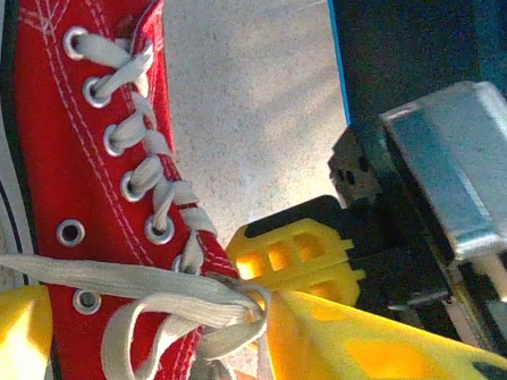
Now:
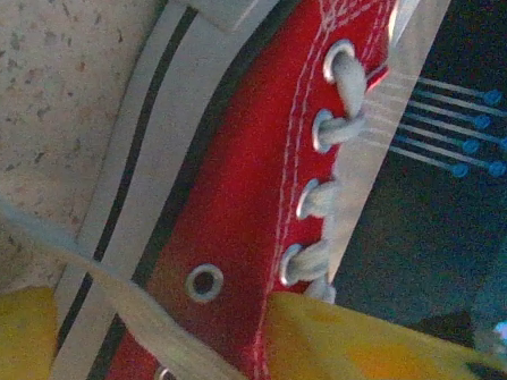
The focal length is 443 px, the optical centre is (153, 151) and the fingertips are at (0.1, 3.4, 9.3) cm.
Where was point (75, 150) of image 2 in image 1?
out of view
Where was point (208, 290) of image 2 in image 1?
[76, 235]
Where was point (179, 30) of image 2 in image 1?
out of view
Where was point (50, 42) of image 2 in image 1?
out of view
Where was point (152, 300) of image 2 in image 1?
[47, 257]
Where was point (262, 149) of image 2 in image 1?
[54, 132]
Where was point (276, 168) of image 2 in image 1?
[72, 138]
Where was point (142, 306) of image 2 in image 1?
[42, 261]
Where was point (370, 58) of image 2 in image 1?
[107, 20]
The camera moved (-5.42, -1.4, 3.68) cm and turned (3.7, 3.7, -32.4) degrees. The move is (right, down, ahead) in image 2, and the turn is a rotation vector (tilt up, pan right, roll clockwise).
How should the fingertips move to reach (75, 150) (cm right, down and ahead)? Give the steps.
Same point in image 1: out of view, so can't triangulate
Depth by eye ≈ 10.1 cm
Right of the camera = (x − centre x) × depth ÷ focal length = (75 − 153) × 10.1 ÷ 443 = -1.8 cm
Down from the camera = (y − centre y) × depth ÷ focal length = (150 − 151) × 10.1 ÷ 443 = 0.0 cm
From the fingertips = (right, down, depth) − fingertips = (-1.8, 0.0, 10.1) − (0.1, 3.4, 9.3) = (-1.9, -3.4, 0.8) cm
Between the fingers? no
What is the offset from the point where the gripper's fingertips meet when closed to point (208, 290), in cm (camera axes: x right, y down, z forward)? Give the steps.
Same point in image 1: (76, 235)
Lens distortion: small
Without the rotation = (76, 235) rotated by (-3.7, -3.7, 32.4) degrees = (4, 201)
Disparity in x = 4 − 208 = -204 px
Pixels from centre = 4 − 153 = -149 px
Depth = (focal length × move right − pixels from centre × move ahead) ÷ disparity = (443 × (-5.42) − (-149) × 3.68) ÷ (-204) = (-2401.06 − (-548.32)) ÷ (-204) = -1852.74 ÷ (-204) = 9.1 cm
Right of the camera = (x − centre x) × depth ÷ focal length = (208 − 153) × 9.1 ÷ 443 = 1.1 cm
Down from the camera = (y − centre y) × depth ÷ focal length = (290 − 151) × 9.1 ÷ 443 = 2.9 cm
From the fingertips = (right, down, depth) − fingertips = (1.1, 2.9, 9.1) − (0.1, 3.4, 9.3) = (1.0, -0.5, -0.2) cm
Between the fingers? yes
